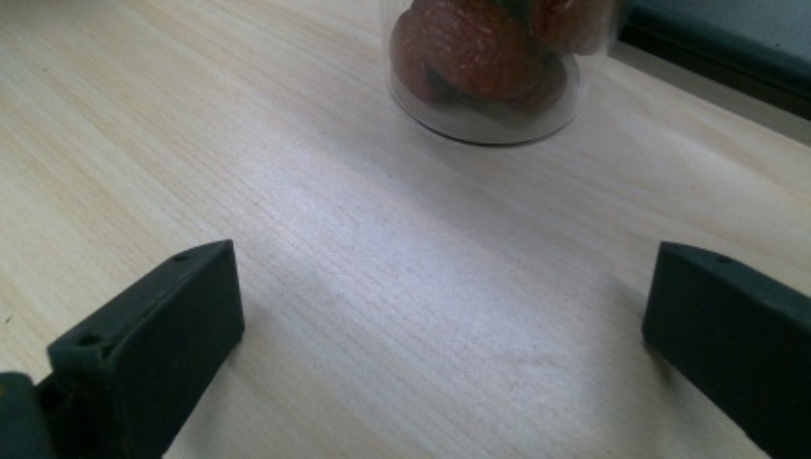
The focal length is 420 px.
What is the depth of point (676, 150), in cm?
12.0
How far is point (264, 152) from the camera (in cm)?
12.0
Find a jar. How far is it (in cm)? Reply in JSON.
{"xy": [494, 62], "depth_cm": 9.8}
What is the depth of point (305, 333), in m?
0.096
